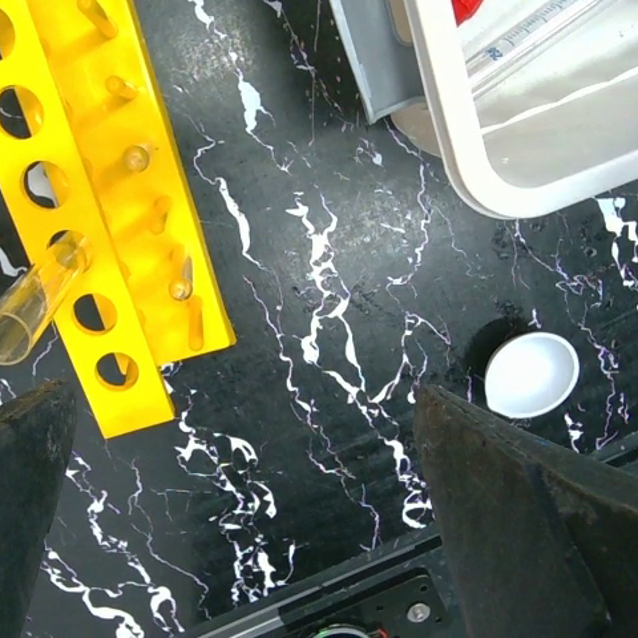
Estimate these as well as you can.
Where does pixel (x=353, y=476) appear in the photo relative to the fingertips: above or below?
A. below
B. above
A.
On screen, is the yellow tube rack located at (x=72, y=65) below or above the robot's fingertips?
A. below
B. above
B.
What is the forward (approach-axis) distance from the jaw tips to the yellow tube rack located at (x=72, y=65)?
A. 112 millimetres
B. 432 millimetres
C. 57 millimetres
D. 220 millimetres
D.
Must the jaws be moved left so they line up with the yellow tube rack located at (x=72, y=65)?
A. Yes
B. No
A.
